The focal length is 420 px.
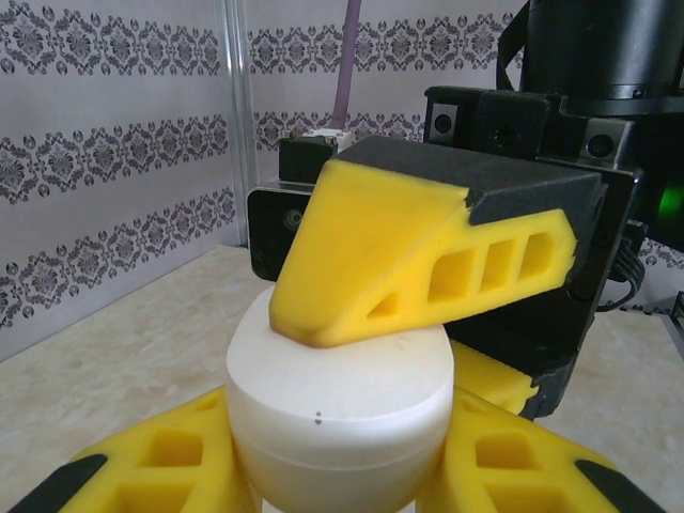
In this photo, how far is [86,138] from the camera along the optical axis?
533mm

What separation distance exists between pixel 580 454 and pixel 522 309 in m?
0.07

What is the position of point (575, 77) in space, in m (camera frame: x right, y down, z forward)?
(0.072, -0.055, 0.124)

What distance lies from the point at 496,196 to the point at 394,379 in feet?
0.12

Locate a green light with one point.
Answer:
[672,199]

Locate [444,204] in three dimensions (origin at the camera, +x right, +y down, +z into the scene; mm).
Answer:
(18, -9, 70)

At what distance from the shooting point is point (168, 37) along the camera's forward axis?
62.5 cm

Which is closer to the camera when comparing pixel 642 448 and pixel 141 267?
pixel 642 448

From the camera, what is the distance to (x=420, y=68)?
24.94 inches

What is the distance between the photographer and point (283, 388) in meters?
0.06

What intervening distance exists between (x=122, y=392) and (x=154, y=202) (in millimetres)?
324

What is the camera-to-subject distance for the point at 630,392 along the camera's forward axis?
0.41m

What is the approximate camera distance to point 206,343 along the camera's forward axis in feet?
1.65

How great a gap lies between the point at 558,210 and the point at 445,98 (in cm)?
6.3

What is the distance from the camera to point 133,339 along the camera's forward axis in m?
0.51

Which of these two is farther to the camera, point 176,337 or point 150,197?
point 150,197

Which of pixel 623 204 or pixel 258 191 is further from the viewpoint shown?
pixel 258 191

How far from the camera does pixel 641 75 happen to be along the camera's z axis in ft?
0.39
